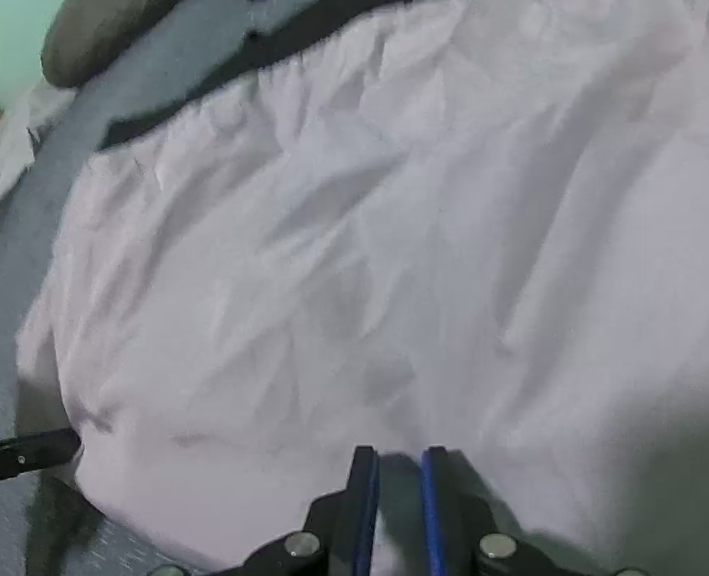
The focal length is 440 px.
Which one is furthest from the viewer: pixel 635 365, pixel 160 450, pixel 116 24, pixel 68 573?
pixel 116 24

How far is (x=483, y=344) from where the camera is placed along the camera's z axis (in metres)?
0.115

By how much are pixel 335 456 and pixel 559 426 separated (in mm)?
64

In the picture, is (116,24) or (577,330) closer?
(577,330)

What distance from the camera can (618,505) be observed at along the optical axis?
8.3 cm

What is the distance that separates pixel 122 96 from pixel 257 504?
69.4 cm

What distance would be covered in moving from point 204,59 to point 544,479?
20.33 inches

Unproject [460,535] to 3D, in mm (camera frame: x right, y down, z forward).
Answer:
(20, 48, 75)

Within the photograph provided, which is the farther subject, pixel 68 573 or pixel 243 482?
pixel 68 573

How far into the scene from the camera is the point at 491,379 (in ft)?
0.363

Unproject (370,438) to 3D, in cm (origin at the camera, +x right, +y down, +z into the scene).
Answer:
(0.4, 4.2, 12.0)

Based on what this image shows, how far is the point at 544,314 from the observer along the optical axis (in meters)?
0.109

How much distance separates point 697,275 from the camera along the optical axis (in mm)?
89

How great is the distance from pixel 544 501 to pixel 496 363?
39 mm

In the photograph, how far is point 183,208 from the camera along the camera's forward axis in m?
0.198

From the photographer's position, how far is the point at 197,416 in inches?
5.80

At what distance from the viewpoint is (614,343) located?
9.6 centimetres
